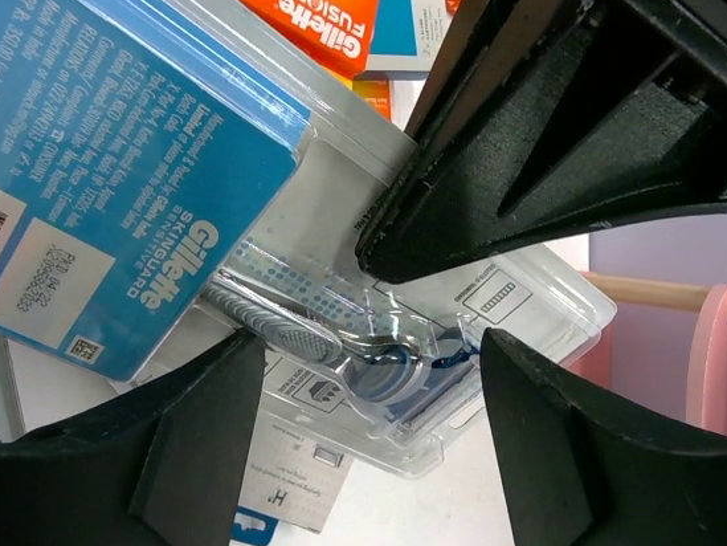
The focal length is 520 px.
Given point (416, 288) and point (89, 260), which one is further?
point (416, 288)

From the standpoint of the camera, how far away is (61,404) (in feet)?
0.97

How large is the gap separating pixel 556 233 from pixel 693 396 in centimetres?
50.9

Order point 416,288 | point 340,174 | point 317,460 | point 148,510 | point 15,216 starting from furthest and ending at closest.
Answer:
point 317,460 → point 416,288 → point 340,174 → point 15,216 → point 148,510

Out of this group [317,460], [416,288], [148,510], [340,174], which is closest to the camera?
[148,510]

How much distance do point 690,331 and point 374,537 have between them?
0.49 meters

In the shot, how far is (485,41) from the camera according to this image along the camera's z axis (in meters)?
0.12

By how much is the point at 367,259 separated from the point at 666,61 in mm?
73

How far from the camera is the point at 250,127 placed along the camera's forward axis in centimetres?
9.5

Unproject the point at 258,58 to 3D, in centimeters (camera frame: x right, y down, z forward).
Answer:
(-2.1, -4.4, 10.6)

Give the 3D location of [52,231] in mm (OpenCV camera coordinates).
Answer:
(-62, -8, 104)

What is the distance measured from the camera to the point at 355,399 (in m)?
0.16

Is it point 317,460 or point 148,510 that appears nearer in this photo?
point 148,510

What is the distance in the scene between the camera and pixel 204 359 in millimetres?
113

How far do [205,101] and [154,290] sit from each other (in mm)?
45

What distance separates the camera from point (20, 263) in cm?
10.8

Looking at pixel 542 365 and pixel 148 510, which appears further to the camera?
pixel 542 365

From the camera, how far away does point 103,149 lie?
0.311 ft

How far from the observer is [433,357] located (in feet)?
0.50

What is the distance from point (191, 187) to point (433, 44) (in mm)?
339

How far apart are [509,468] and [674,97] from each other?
87 millimetres

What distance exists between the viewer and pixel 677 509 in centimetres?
5.3

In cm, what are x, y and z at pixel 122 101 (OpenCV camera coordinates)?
(-4.2, -3.0, 9.0)
